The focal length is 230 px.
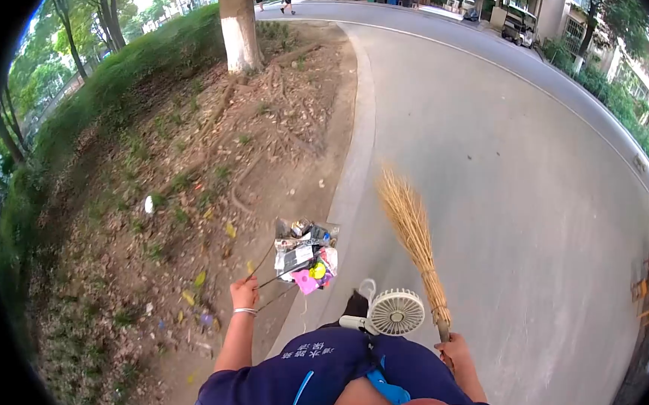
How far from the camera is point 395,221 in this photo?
40.41 inches

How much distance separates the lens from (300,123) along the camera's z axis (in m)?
2.10

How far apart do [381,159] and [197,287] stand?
1707 millimetres

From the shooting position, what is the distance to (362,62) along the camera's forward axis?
2794 millimetres

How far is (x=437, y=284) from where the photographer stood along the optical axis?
2.195ft

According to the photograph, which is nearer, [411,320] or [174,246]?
[411,320]

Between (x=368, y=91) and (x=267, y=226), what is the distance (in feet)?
6.20

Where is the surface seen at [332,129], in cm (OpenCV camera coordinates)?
(7.2, -68.2, 210.6)

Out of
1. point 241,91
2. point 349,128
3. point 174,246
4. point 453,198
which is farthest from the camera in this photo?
point 241,91

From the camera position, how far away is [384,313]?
0.33 metres

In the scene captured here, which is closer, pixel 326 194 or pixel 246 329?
pixel 246 329

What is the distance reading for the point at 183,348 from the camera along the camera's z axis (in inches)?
42.62

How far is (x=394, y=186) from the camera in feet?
3.51

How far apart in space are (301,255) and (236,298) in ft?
1.46

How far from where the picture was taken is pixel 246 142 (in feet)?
6.34

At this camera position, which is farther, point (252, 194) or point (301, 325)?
point (252, 194)

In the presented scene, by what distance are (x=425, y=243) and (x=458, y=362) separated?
1.632 feet

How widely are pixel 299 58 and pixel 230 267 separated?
2.80 meters

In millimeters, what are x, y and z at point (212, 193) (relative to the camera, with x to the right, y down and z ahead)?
(-869, -62, 1637)

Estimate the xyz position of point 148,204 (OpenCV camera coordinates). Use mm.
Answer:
(-1412, 30, 1453)

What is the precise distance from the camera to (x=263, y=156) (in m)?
1.88

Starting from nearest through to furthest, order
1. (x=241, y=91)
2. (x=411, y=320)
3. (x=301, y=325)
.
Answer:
(x=411, y=320) < (x=301, y=325) < (x=241, y=91)

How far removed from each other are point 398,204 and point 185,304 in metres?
1.46
